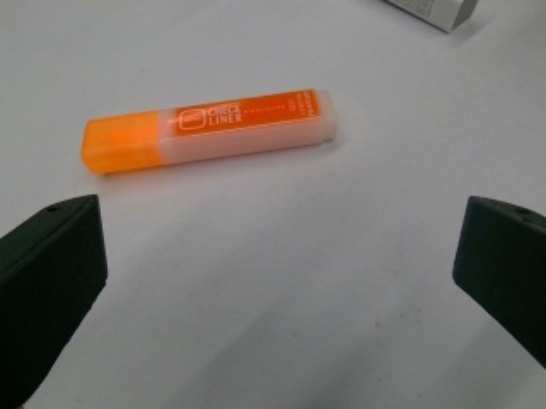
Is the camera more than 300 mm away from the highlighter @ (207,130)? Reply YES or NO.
NO

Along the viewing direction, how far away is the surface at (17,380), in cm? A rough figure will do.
approximately 6 cm

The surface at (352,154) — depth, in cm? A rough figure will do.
approximately 17 cm

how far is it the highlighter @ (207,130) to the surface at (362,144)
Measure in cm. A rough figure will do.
approximately 7 cm

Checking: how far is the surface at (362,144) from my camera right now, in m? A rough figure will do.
approximately 0.17 m

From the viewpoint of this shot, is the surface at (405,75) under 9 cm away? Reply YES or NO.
NO

